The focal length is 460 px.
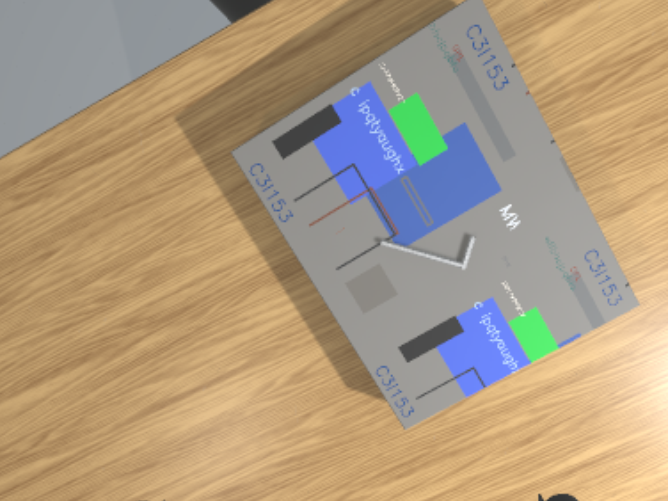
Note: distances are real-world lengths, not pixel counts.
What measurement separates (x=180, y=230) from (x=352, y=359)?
0.564ft

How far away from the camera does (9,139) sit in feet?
4.53

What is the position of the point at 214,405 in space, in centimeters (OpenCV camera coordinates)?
(-10.0, 13.2, 39.3)

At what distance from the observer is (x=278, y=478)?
395mm

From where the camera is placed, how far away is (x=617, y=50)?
0.32 meters

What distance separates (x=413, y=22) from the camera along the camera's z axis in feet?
1.10

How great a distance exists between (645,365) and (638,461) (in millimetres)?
85

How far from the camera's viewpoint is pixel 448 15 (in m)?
0.30

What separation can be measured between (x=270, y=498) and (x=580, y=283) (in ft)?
1.03

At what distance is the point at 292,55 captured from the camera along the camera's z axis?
1.147 ft

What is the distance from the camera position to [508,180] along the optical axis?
30.5 centimetres

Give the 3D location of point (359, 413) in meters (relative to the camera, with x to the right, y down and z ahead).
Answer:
(0.022, 0.137, 0.378)

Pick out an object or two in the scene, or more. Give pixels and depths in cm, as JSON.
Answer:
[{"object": "box", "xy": [430, 189], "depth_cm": 31.2}, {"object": "hex key", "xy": [434, 256], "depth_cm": 31.4}]

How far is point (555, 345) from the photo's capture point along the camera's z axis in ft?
1.03
